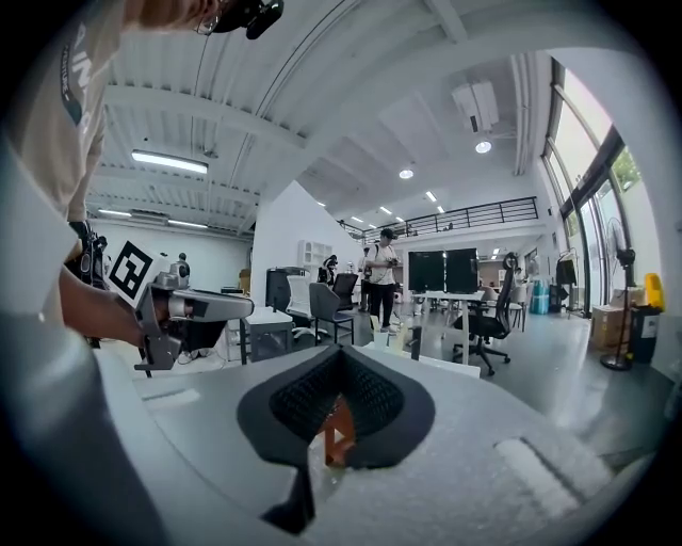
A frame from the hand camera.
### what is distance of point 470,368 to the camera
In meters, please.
About 0.485 m.

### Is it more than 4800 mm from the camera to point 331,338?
No.

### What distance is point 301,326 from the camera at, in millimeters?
About 2456 mm.

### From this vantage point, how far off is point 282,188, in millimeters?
About 2274 mm.

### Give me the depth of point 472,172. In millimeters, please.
About 3820 mm.

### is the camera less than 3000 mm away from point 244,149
Yes.

